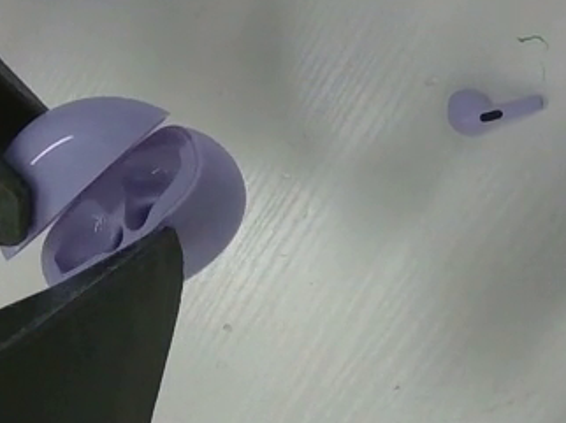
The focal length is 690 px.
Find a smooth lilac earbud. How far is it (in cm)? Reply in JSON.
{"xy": [471, 111], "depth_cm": 23.8}
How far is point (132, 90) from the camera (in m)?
0.274
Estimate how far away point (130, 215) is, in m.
0.147
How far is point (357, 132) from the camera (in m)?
0.256
